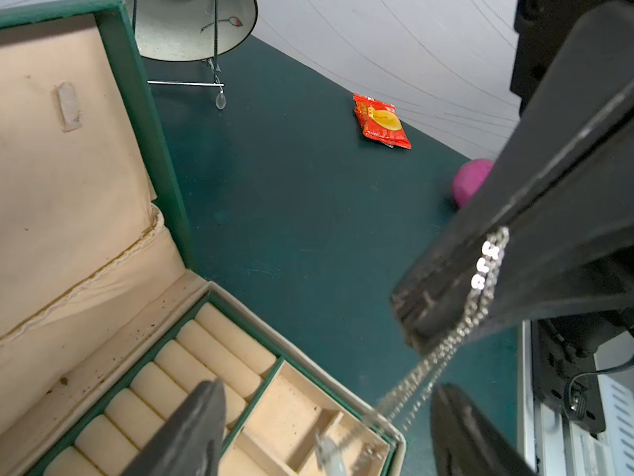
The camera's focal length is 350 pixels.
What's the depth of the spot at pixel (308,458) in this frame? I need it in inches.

8.8 in.

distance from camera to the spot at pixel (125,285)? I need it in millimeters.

219 mm.

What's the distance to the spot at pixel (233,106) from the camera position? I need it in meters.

0.484 m.

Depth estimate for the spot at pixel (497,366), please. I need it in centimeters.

36.0 cm.

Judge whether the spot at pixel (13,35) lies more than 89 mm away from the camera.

Yes.

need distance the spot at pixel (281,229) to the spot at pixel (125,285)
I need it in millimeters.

183 mm.

